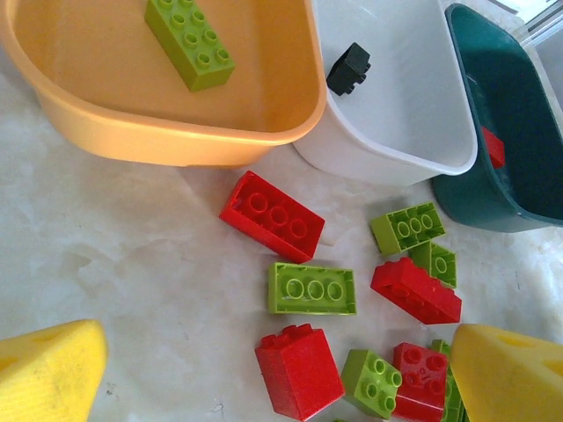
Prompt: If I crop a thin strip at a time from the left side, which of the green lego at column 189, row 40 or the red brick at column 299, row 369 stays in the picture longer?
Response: the red brick

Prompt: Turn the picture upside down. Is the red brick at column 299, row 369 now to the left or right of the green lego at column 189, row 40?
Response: left

